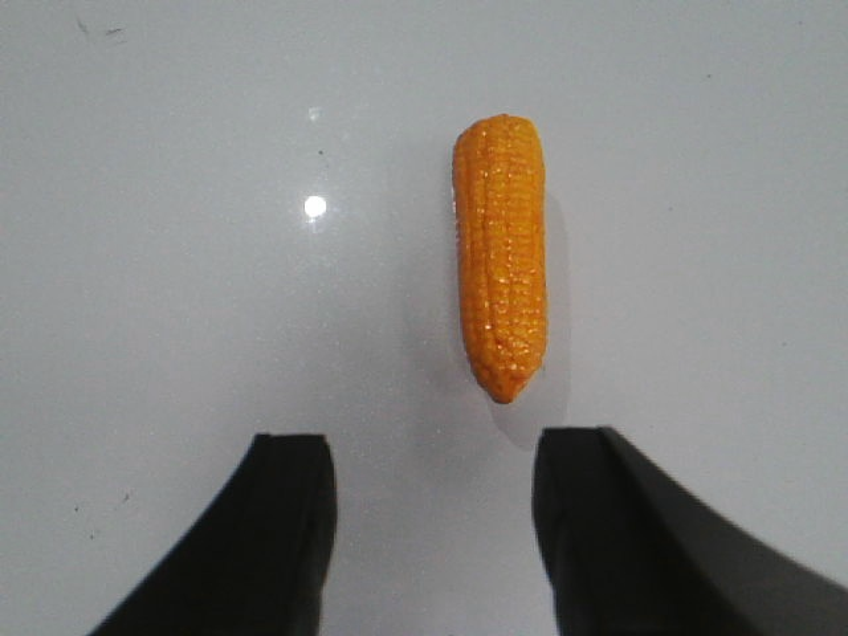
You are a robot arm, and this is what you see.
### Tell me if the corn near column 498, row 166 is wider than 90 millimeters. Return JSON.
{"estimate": false}

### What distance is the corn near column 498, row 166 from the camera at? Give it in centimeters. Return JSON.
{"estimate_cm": 29.3}

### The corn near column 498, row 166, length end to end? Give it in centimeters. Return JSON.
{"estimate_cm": 13.2}

